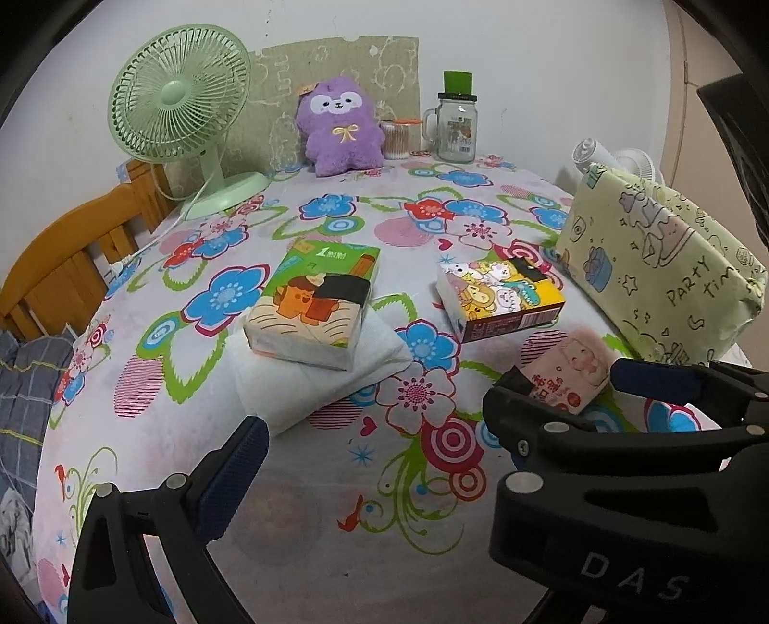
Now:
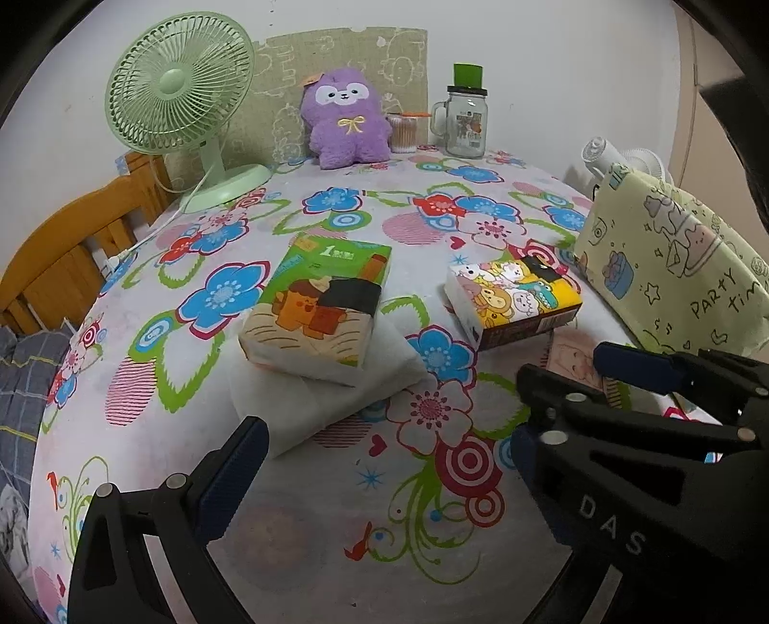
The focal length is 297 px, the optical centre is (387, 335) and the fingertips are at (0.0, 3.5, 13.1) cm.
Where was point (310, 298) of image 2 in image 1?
[307, 291]
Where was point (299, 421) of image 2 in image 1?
[296, 403]
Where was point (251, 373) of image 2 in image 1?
[254, 361]
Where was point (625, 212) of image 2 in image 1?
[602, 209]
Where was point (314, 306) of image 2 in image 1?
[310, 298]
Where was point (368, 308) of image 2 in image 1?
[358, 299]
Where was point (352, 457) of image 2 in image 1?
[345, 437]
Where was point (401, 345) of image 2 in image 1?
[389, 335]
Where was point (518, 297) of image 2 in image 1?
[502, 294]
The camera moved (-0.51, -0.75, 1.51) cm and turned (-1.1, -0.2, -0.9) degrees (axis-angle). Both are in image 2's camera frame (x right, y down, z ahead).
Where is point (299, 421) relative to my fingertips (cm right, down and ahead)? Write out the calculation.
Same point in image 1: (296, 403)
Lens distortion: small
Corrected for the turn = (296, 403) rotated by (1.1, 0.2, 0.9) degrees = (297, 396)
Disparity in y = 396 - 421 = -25 px
Pixels from centre = 396 - 335 = 61 px
Depth = (focal length × move down - pixels from centre × move ahead) / disparity = (297 × (-0.75) - 61 × 1.51) / (-25) = (-222.75 - 92.11) / (-25) = -314.86 / (-25) = 12.6 cm
Right of the camera ≈ -4.0 cm
Down from the camera ≈ 3.9 cm
From the fingertips = (right, down, depth) - fingertips = (-4.0, 3.9, 12.6) - (0.0, 3.5, 13.1) = (-4.0, 0.4, -0.5) cm
Would closing now pinch that exact spot? maybe
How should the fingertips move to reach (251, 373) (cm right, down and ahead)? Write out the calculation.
Same point in image 1: (254, 361)
Lens distortion: small
Corrected for the turn = (254, 361) rotated by (1.1, 0.2, 0.9) degrees = (255, 353)
Disparity in y = 353 - 373 = -20 px
Pixels from centre = 353 - 335 = 18 px
Depth = (focal length × move down - pixels from centre × move ahead) / disparity = (297 × (-0.75) - 18 × 1.51) / (-20) = (-222.75 - 27.18) / (-20) = -249.93 / (-20) = 12.5 cm
Right of the camera ≈ -6.2 cm
Down from the camera ≈ 1.7 cm
From the fingertips = (right, down, depth) - fingertips = (-6.2, 1.7, 12.5) - (0.0, 3.5, 13.1) = (-6.2, -1.8, -0.6) cm
Would closing now pinch that exact spot? no
